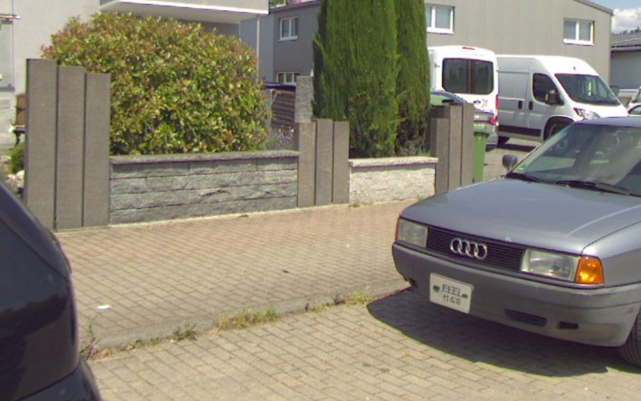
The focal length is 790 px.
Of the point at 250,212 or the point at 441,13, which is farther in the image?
the point at 441,13

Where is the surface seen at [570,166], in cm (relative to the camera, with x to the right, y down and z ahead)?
(203, -27, 654)

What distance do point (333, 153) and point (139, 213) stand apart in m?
2.68

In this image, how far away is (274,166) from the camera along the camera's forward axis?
912cm

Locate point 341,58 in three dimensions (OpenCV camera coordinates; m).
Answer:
(0.27, -1.82, 10.48)

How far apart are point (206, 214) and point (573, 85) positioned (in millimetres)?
15299

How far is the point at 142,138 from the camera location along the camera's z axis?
27.9ft

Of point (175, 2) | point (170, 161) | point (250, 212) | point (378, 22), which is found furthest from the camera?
point (175, 2)

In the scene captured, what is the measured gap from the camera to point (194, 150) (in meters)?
8.64

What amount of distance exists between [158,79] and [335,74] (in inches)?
114

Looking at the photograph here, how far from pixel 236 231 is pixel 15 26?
10.3 meters

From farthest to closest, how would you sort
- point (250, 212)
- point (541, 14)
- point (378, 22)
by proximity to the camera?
1. point (541, 14)
2. point (378, 22)
3. point (250, 212)

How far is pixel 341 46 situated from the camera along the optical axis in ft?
34.4

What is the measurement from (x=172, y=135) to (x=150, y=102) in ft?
1.39

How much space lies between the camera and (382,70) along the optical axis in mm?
10430

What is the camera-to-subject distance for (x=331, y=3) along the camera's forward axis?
10.5 metres

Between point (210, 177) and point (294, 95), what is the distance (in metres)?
7.62

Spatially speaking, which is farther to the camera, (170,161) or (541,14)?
(541,14)

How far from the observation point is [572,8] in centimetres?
4166

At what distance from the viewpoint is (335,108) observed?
417 inches

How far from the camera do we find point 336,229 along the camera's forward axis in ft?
26.2

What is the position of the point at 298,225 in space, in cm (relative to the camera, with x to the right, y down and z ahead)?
(-22, 23, 805)
